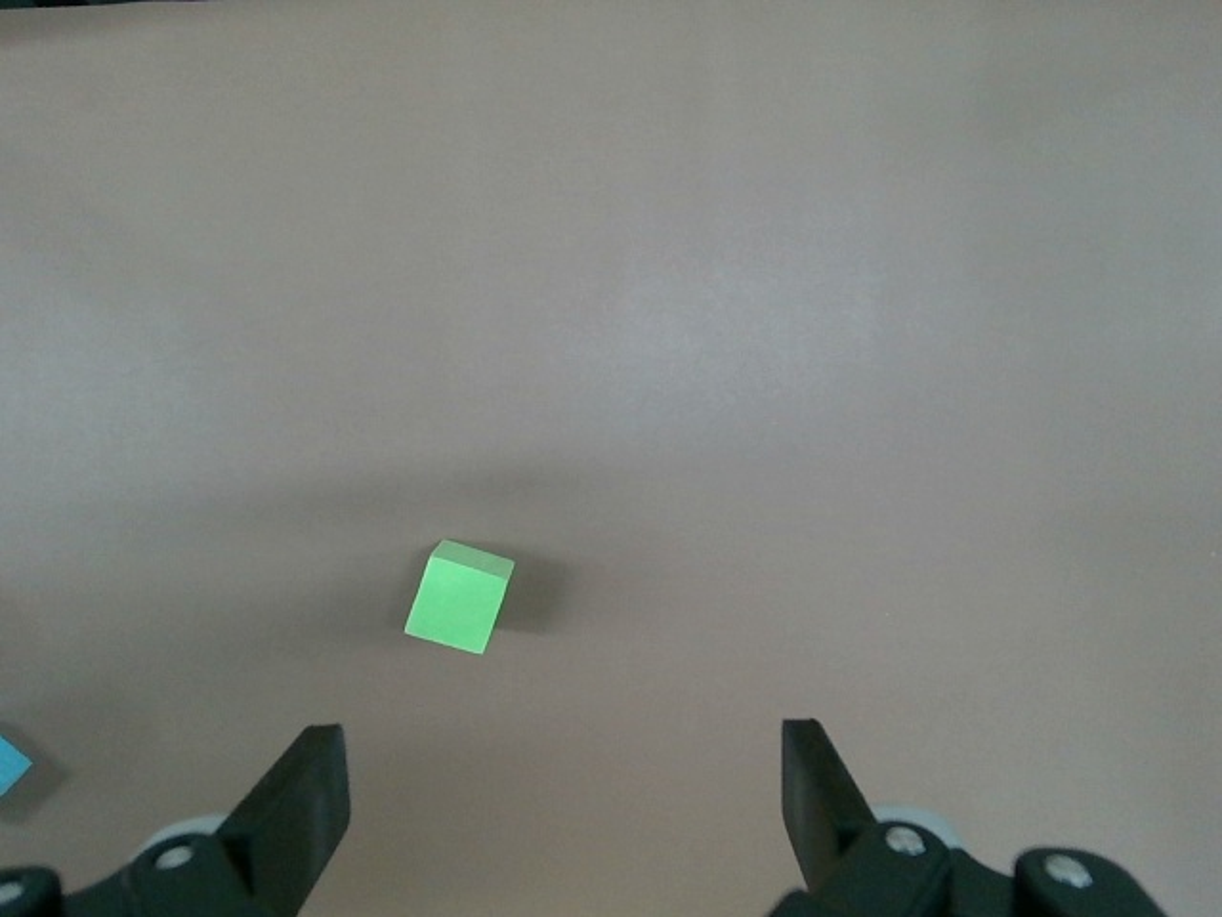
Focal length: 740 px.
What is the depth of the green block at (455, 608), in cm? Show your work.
Physical size ≈ 7.1 cm
Edge pixels: (444, 642), (475, 549)
Size in pixels = √((475 - 444)² + (642 - 549)²) = 98 px
Distance = focal length × physical size / size in pixels = 740 × 7.1 / 98 = 53.6 cm
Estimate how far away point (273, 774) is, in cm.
12.5
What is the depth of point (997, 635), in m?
0.603
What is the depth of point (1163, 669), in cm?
60.8
